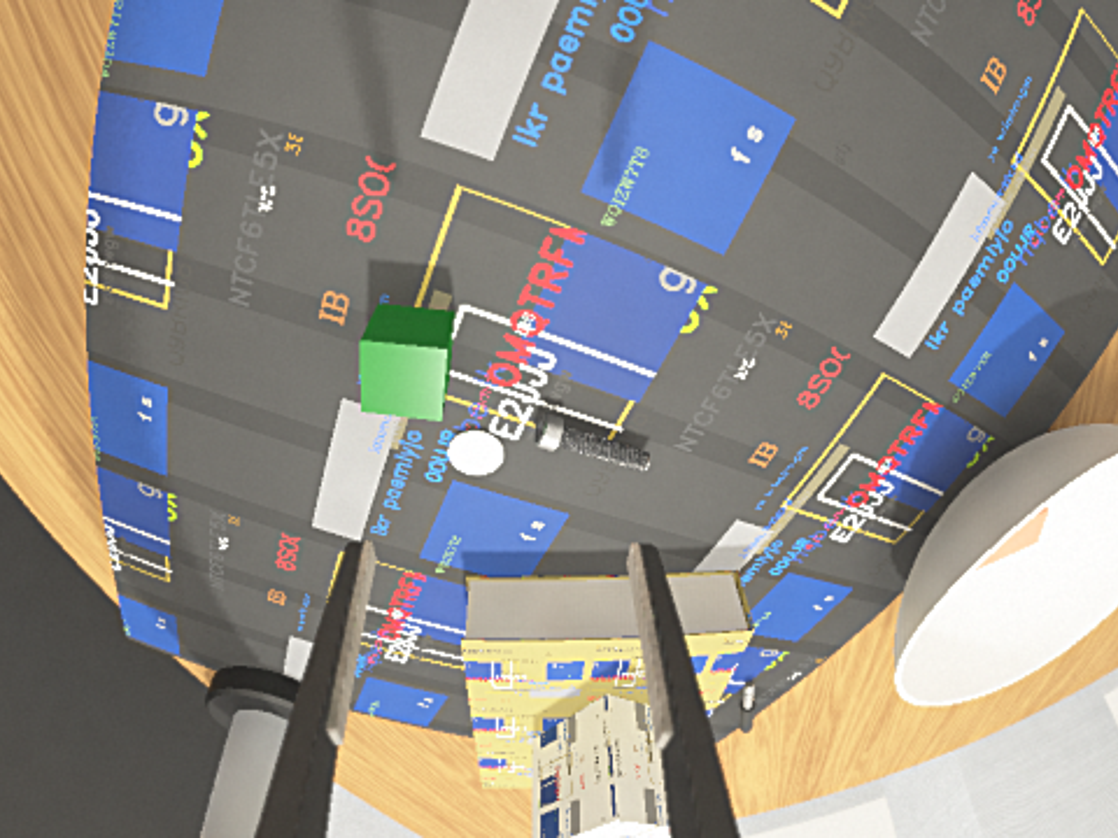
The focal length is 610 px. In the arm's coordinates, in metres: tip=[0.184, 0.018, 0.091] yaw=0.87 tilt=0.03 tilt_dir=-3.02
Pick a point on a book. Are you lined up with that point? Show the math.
Book: pixel (578, 652)
Where the gripper would land: (508, 342)
Error right in the image ≈ 0.032 m
Error up in the image ≈ -0.128 m
Image right, in the arm's axes = (cos(yaw), sin(yaw)) = (cos(0.87), sin(0.87)) = (0.645, 0.764)
Image up, in the arm's axes = (-sin(yaw), cos(yaw)) = (-0.764, 0.645)
Move = error right · image right + error up · image up = 0.032 · (0.645, 0.764) + (-0.128) · (-0.764, 0.645) = (0.118, -0.058) m
New position = tip + move = (0.184, 0.018) + (0.118, -0.058) = (0.302, -0.040) m
Length of the move = √(0.118² + (-0.058)²) = 0.131 m
Lined up (within 0.02 m)? 0.131 ≥ 0.02, so no
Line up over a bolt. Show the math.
Bolt: pixel (588, 443)
Where the gripper would land: (508, 342)
Error right in the image ≈ 0.029 m
Error up in the image ≈ -0.034 m
Image right, in the arm's axes = (cos(yaw), sin(yaw)) = (cos(0.87), sin(0.87)) = (0.645, 0.764)
Image up, in the arm's axes = (-sin(yaw), cos(yaw)) = (-0.764, 0.645)
Move = error right · image right + error up · image up = 0.029 · (0.645, 0.764) + (-0.034) · (-0.764, 0.645) = (0.045, 0.000) m
New position = tip + move = (0.184, 0.018) + (0.045, 0.000) = (0.229, 0.018) m
Length of the move = √(0.045² + 0.000²) = 0.045 m
Lined up before the move (within 0.02 m)? 0.045 ≥ 0.02, so no
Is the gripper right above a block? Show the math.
Block: pixel (406, 361)
Where the gripper would land: (508, 342)
Error right in the image ≈ -0.030 m
Error up in the image ≈ 0.008 m (measured in the arm's xy plane; from this camera angle, the point appears below the landing spot)
Image right, in the arm's axes = (cos(yaw), sin(yaw)) = (cos(0.87), sin(0.87)) = (0.645, 0.764)
Image up, in the arm's axes = (-sin(yaw), cos(yaw)) = (-0.764, 0.645)
Move = error right · image right + error up · image up = -0.030 · (0.645, 0.764) + 0.008 · (-0.764, 0.645) = (-0.025, -0.018) m
New position = tip + move = (0.184, 0.018) + (-0.025, -0.018) = (0.159, 0.000) m
Length of the move = √((-0.025)² + (-0.018)²) = 0.031 m
Lined up (within 0.02 m)? 0.031 ≥ 0.02, so no
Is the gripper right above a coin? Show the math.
Coin: pixel (476, 450)
Where the gripper would land: (508, 342)
Error right in the image ≈ -0.011 m
Error up in the image ≈ -0.044 m
Image right, in the arm's axes = (cos(yaw), sin(yaw)) = (cos(0.87), sin(0.87)) = (0.645, 0.764)
Image up, in the arm's axes = (-sin(yaw), cos(yaw)) = (-0.764, 0.645)
Move = error right · image right + error up · image up = -0.011 · (0.645, 0.764) + (-0.044) · (-0.764, 0.645) = (0.027, -0.037) m
New position = tip + move = (0.184, 0.018) + (0.027, -0.037) = (0.211, -0.019) m
Length of the move = √(0.027² + (-0.037)²) = 0.046 m
Lined up (within 0.02 m)? 0.046 ≥ 0.02, so no
